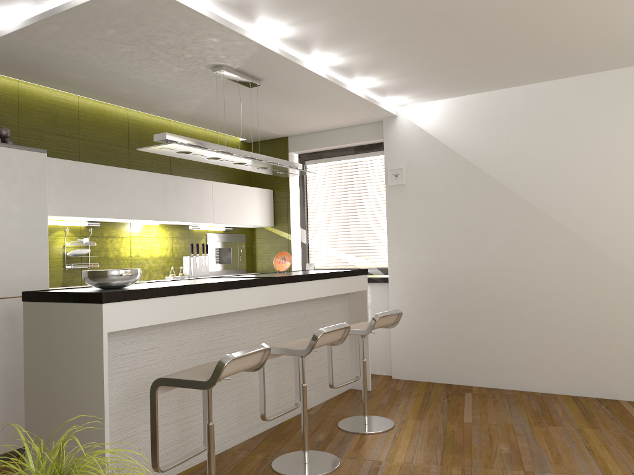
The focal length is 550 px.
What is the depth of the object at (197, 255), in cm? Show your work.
Endpoints: (197, 243), (197, 268)
Physical size ≈ 25.5 cm
Size in the image = 268 - 243 = 25 px
Distance = focal length * physical size / size in the image = 550 * 25.5 / 25 = 561.0 cm
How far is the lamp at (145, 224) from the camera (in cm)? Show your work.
Endpoints: (131, 223), (159, 224)
Physical size ≈ 26.5 cm
Size in the image = sqrt((159 - 131)^2 + (224 - 223)^2) = 28 px
Distance = focal length * physical size / size in the image = 550 * 26.5 / 28 = 520.5 cm
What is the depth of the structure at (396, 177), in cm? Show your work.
Endpoints: (396, 167), (396, 184)
Physical size ≈ 17.4 cm
Size in the image = 184 - 167 = 17 px
Distance = focal length * physical size / size in the image = 550 * 17.4 / 17 = 562.9 cm
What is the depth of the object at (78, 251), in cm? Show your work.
Endpoints: (66, 254), (90, 251)
Physical size ≈ 19.7 cm
Size in the image = sqrt((90 - 66)^2 + (254 - 251)^2) = 24 px
Distance = focal length * physical size / size in the image = 550 * 19.7 / 24 = 451.5 cm
